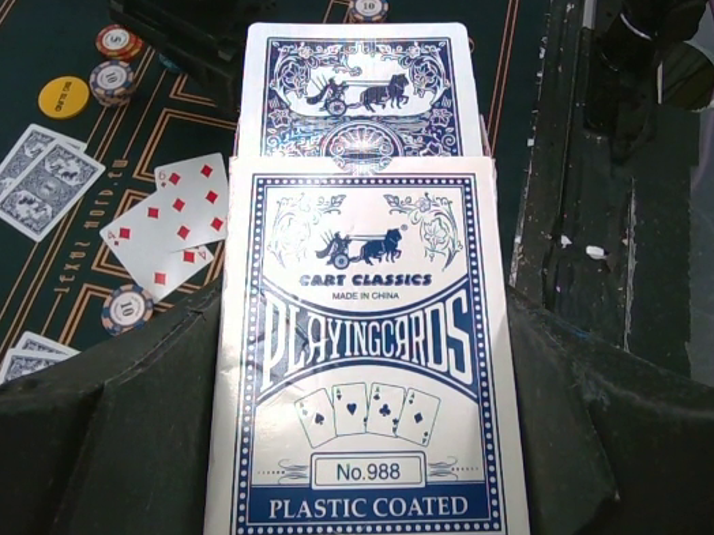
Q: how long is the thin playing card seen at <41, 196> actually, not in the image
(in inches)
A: 3.4 inches
